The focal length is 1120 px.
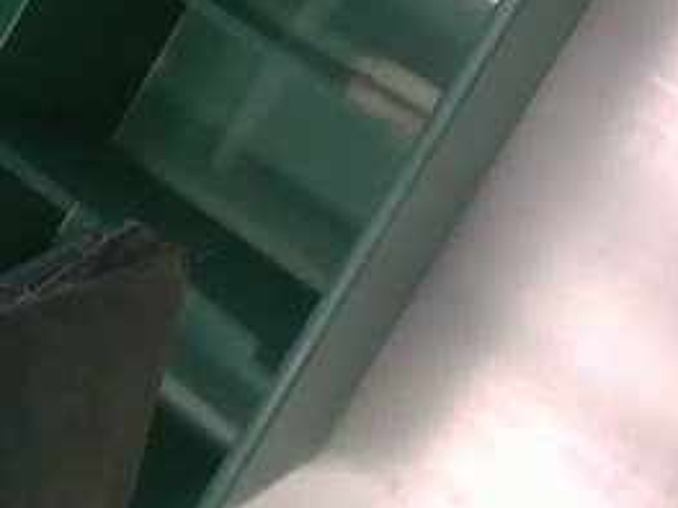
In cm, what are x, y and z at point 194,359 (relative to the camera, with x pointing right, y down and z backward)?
(-4.0, 3.0, -34.2)

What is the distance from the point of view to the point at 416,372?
0.318m

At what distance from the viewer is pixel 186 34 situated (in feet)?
1.131

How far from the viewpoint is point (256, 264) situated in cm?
33.2

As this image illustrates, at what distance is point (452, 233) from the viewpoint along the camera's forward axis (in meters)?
0.313

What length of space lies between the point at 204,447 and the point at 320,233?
0.069 m

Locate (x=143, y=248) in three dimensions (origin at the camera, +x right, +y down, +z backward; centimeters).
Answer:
(-2.4, -0.1, -14.5)

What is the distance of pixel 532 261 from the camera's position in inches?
11.98

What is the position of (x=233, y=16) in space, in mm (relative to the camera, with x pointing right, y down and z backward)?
(-31, -72, -337)

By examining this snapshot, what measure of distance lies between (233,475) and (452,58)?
0.130 metres

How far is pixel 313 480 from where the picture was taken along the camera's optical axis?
332mm

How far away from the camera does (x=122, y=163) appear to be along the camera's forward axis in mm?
349

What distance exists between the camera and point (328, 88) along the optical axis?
12.86 inches

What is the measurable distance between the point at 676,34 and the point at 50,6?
0.166 metres

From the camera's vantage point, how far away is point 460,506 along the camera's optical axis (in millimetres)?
314

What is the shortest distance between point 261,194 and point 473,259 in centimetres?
6.7

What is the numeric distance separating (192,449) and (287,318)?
4.7 cm

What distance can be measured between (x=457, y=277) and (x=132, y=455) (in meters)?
0.179
